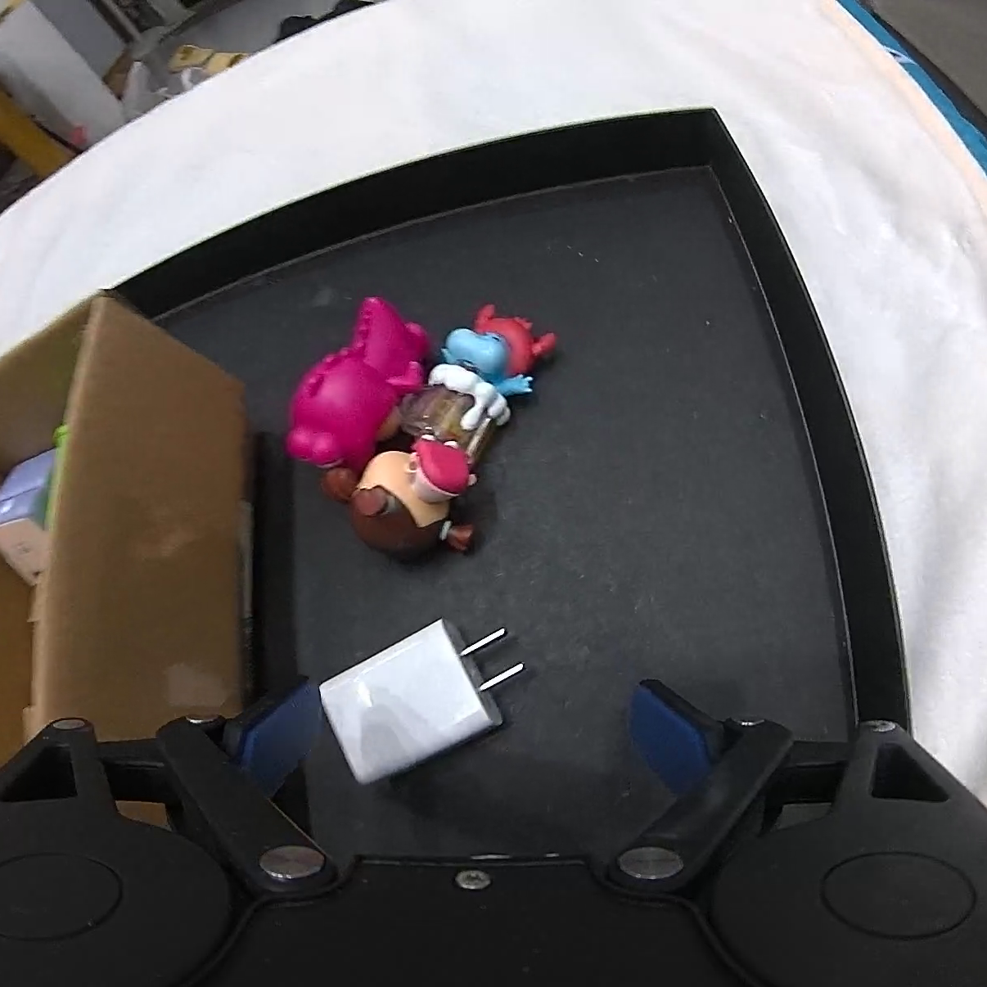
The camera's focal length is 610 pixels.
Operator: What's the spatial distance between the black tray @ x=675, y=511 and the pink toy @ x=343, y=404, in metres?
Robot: My estimate is 0.118 m.
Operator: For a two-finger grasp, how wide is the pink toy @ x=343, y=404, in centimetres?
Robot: I'd estimate 3.6 cm.
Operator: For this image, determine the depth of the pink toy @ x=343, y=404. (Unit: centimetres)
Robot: I'd estimate 20.2 cm.
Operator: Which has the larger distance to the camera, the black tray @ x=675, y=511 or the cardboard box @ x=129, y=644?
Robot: It's the black tray.
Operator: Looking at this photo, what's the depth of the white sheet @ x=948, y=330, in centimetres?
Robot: Estimated at 18.0 cm.
